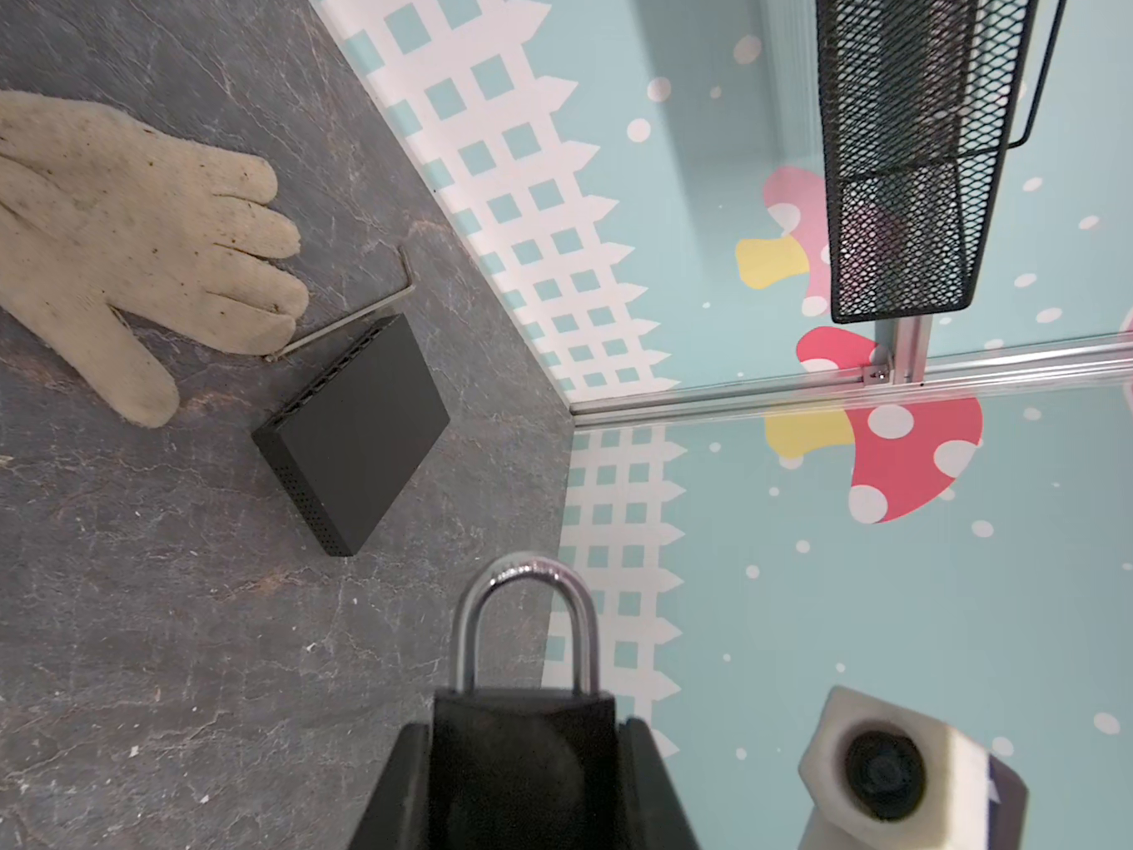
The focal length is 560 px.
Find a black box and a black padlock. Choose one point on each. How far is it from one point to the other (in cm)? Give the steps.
Black box: pixel (346, 444), depth ≈ 38.7 cm
Black padlock: pixel (524, 746), depth ≈ 8.5 cm
Difference across the image ≈ 12.5 cm
Depth difference = 38.7 - 8.5 = 30.2 cm
Straight-line distance = sqrt(difference across the image^2 + depth difference^2) = sqrt(12.5^2 + 30.2^2) = 32.7 cm
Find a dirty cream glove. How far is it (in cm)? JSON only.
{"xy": [96, 216], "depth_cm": 27.3}
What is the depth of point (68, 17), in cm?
27.6
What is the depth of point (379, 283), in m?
0.47
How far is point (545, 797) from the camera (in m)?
0.08
